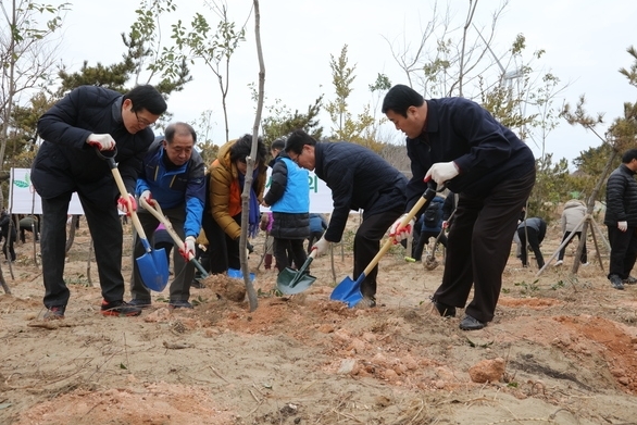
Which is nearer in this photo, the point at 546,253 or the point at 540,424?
the point at 540,424

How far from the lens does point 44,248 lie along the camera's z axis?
182 inches

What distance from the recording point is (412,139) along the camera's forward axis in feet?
15.0

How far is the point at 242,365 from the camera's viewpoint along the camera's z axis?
3.19 m

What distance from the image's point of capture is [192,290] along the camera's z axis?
7270mm

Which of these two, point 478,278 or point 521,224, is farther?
point 521,224

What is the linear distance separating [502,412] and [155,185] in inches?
140

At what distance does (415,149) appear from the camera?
463cm

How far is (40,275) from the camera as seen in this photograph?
875cm

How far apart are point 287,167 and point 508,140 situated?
3.17 meters

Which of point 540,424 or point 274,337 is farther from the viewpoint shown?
point 274,337

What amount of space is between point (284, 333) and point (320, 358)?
67cm

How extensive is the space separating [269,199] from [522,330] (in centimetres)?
339

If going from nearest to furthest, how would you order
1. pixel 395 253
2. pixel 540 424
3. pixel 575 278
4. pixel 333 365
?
pixel 540 424
pixel 333 365
pixel 575 278
pixel 395 253

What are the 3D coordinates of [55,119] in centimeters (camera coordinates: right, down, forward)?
(-173, -62, 441)

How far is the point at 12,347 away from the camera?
12.0ft

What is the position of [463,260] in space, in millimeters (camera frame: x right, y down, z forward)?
(1044, 344, 4798)

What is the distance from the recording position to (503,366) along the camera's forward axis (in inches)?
123

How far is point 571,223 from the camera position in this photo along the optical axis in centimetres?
1061

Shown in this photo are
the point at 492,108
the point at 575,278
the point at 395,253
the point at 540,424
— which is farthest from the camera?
the point at 395,253

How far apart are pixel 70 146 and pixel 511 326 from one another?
3105 mm

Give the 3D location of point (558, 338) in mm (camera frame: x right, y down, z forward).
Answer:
(1475, 776, 4101)

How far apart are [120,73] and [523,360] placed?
11643 mm
